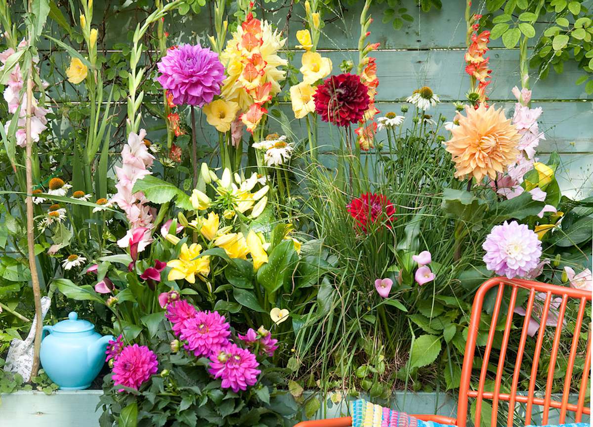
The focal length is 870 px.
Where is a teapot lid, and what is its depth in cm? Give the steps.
Location: (73, 324)
Edge pixels: (53, 325), (93, 324)
Apparent span = √((93 − 53)² + (325 − 324)²) = 40 px
Actual span ≈ 10.1 cm
Distance = focal length × actual span ÷ apparent span = 870 × 10.1 ÷ 40 = 219.7 cm
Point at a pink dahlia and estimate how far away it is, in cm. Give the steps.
Location: (190, 74)
Edge pixels: (159, 61), (220, 88)
Apparent span = √((220 − 159)² + (88 − 61)²) = 67 px
Actual span ≈ 17.6 cm
Distance = focal length × actual span ÷ apparent span = 870 × 17.6 ÷ 67 = 228.5 cm
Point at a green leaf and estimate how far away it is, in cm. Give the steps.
Location: (162, 192)
Edge pixels: (136, 182), (190, 202)
Apparent span = √((190 − 136)² + (202 − 182)²) = 58 px
Actual span ≈ 15.6 cm
Distance = focal length × actual span ÷ apparent span = 870 × 15.6 ÷ 58 = 234.0 cm
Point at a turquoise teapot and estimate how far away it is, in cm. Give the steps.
Location: (73, 353)
Edge pixels: (70, 389), (76, 313)
Apparent span = √((76 − 70)² + (389 − 313)²) = 76 px
Actual span ≈ 19.3 cm
Distance = focal length × actual span ÷ apparent span = 870 × 19.3 ÷ 76 = 220.9 cm
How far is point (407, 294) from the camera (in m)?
2.172
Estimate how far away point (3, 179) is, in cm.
268.5
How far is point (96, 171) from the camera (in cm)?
260.0
